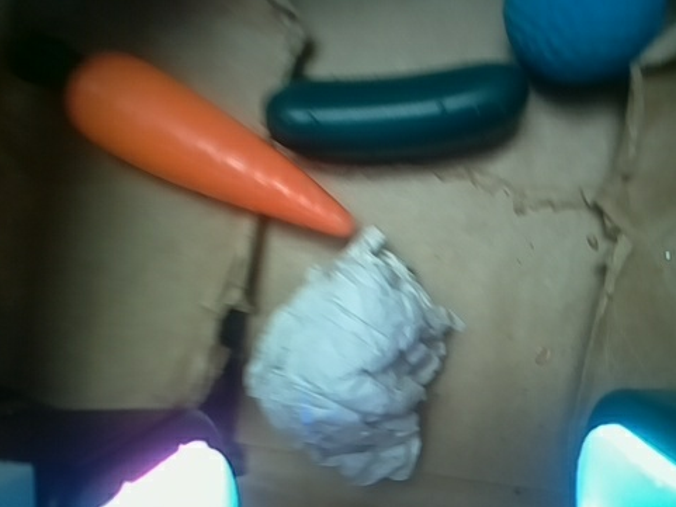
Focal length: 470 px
The side of the image the orange carrot must move toward to reach the white paper @ x=350, y=361 is the right.
To get to the spot where the blue ball @ x=583, y=2 is, the orange carrot @ x=198, y=142 should go, by the camera's axes, 3.8in right, 1.1in up and 0.8in back.
Shifting the white paper @ x=350, y=361 onto where the dark green cucumber @ x=398, y=108 is means going, along the camera's axes, 0.4in right, 2.4in up and 1.0in forward.
